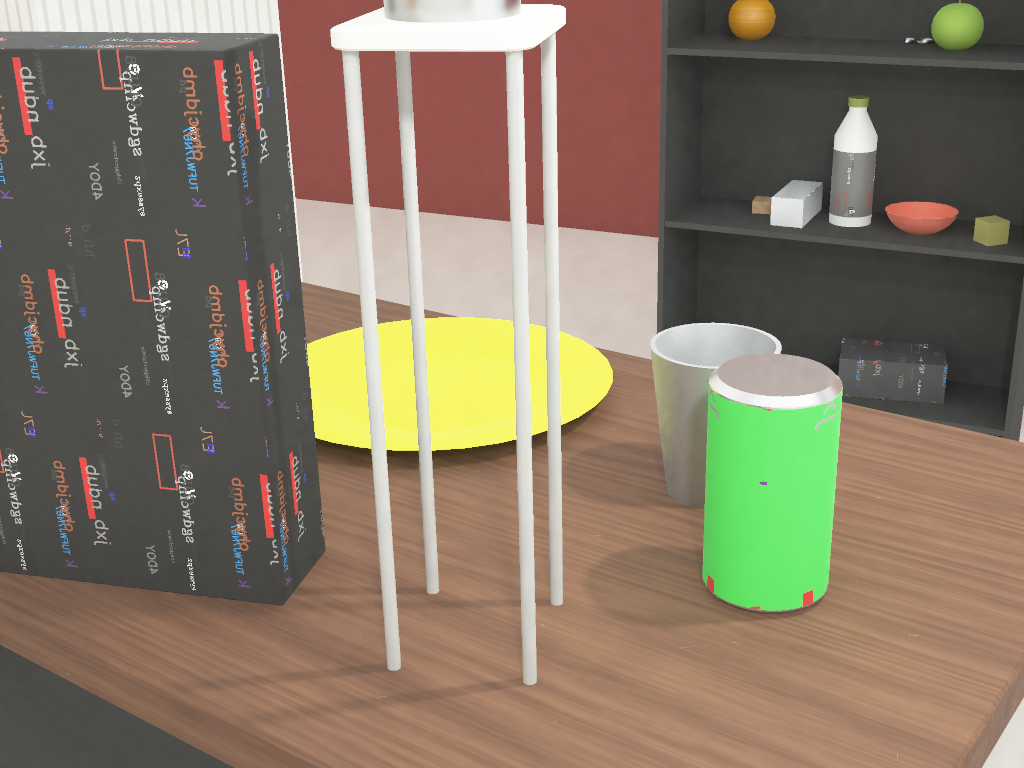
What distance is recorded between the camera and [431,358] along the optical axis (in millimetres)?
1020

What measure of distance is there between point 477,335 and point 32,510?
1.371 feet

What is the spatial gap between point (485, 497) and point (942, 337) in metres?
1.51

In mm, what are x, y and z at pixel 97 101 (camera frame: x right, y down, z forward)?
(-193, -132, 613)

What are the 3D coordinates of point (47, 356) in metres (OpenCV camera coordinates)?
(-0.239, -0.014, 0.675)

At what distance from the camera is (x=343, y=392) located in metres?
0.96

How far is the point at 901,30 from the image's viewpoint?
1994mm

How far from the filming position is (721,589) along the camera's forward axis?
2.240 ft

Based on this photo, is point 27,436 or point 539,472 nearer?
point 27,436

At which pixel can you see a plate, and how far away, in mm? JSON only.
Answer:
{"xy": [454, 383], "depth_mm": 971}

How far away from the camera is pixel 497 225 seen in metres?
4.15

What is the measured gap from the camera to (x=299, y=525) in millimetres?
711

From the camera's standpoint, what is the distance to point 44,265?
655 millimetres

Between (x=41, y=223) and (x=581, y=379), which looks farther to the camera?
(x=581, y=379)

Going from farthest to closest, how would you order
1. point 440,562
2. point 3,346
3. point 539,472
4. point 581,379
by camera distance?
point 581,379 → point 539,472 → point 440,562 → point 3,346

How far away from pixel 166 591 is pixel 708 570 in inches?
11.51

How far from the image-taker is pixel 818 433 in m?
0.64

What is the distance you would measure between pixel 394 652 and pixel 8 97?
0.32 meters
